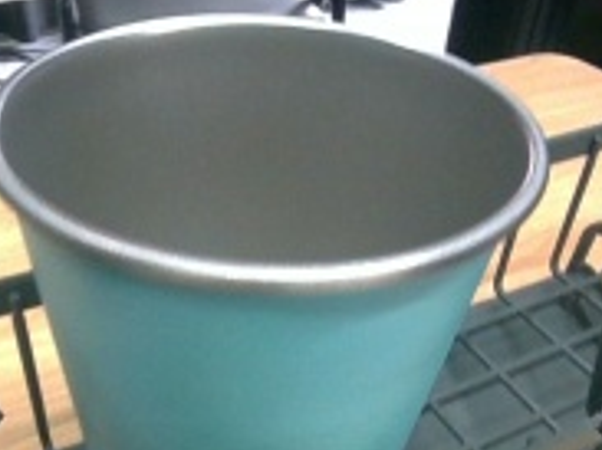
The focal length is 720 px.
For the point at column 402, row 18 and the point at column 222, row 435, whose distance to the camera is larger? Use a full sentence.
Of the point at column 402, row 18 and the point at column 222, row 435, the one farther from the camera is the point at column 402, row 18.
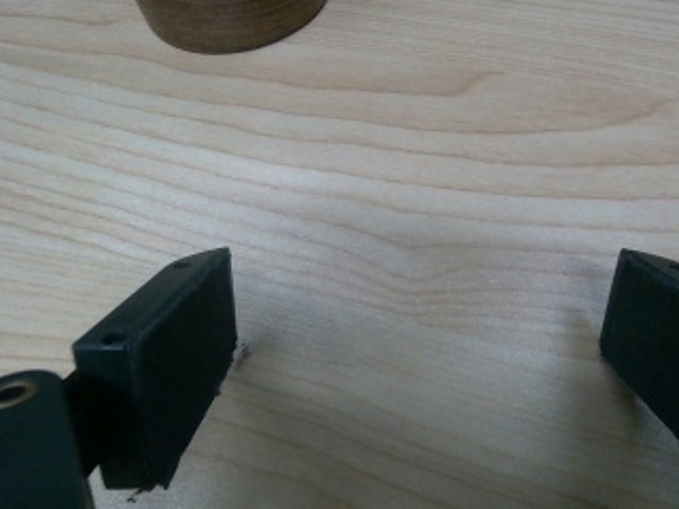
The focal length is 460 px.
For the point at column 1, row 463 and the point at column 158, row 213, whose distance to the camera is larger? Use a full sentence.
Of the point at column 1, row 463 and the point at column 158, row 213, the one farther from the camera is the point at column 158, row 213.
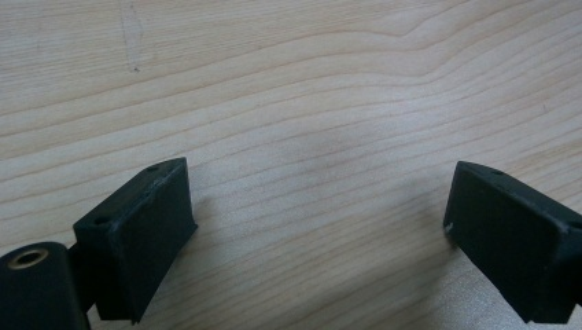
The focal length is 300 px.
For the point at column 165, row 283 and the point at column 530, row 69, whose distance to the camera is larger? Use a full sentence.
Of the point at column 165, row 283 and the point at column 530, row 69, the one farther from the camera is the point at column 530, row 69.
